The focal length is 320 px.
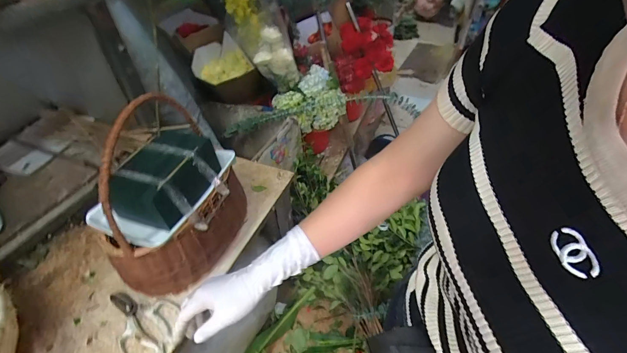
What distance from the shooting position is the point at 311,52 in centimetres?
126.5

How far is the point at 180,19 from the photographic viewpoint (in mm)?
1294

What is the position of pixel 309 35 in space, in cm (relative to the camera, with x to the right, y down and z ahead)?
(-1.8, -59.7, 134.5)

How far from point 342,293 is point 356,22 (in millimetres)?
1072

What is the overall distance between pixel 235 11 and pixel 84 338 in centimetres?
109.0

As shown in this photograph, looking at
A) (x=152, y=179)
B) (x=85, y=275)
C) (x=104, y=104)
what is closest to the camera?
(x=152, y=179)

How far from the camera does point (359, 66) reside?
1255 millimetres

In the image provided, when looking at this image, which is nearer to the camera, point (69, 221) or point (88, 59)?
point (69, 221)

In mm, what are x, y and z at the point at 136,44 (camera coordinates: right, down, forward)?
(-552, -411, 992)

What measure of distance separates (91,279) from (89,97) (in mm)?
684

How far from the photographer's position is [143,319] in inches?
21.42

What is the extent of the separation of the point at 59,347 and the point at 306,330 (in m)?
0.589

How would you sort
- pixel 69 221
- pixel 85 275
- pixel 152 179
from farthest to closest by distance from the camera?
pixel 69 221
pixel 85 275
pixel 152 179

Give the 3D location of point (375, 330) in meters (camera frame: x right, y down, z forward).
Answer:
(0.156, 0.383, 0.785)

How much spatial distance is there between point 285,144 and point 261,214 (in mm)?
428

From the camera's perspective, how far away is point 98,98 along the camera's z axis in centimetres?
104.2

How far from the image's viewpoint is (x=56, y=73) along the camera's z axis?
929mm

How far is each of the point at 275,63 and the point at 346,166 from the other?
2.622 feet

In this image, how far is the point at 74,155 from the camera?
92.6 centimetres

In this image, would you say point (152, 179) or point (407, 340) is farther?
point (152, 179)

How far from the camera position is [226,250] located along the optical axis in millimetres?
628

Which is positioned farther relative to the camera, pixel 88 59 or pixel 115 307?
pixel 88 59

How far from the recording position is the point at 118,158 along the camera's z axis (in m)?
0.886
